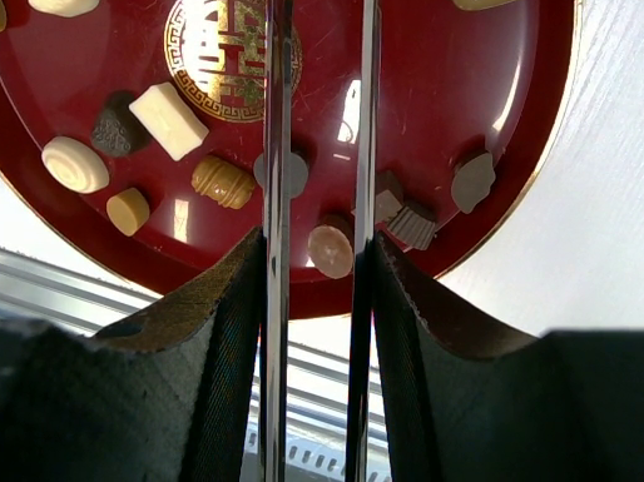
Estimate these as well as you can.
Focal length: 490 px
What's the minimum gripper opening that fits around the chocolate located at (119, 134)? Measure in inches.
1.0 inches
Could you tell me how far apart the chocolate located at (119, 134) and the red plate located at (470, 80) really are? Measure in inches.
7.0 inches
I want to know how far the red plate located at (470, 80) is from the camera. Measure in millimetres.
223 millimetres
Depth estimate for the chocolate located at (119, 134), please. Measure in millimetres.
254 millimetres
